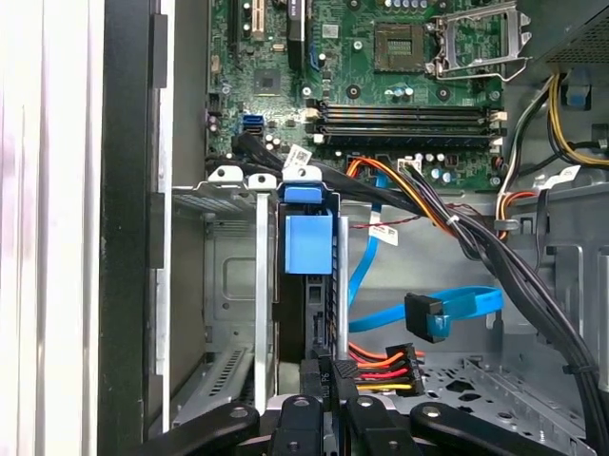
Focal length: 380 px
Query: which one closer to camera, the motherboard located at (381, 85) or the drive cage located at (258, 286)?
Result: the drive cage
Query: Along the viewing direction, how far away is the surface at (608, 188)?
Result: approx. 20.3 cm
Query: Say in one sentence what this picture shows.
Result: It shows the inside of an open desktop computer case, with a green circuit board, cables and a drive bay, and a black gripper at the bottom edge.
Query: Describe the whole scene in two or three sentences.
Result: An open metal computer case is seen from above, with a green motherboard at the top and a drive bay with blue plastic parts near the middle. Black, coloured and bright blue cables run through the right side of the case. A black gripper reaches in from the bottom, and a bright white striped area fills the left edge.
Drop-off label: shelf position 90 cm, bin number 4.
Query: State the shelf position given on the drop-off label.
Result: 90 cm
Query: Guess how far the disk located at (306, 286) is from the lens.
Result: approx. 17.3 cm
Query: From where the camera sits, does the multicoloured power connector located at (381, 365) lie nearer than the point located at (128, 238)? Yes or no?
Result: no
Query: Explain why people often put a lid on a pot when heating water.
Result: A lid traps heat and steam, so the water boils sooner.
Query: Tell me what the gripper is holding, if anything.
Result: Nothing that can be clearly seen.
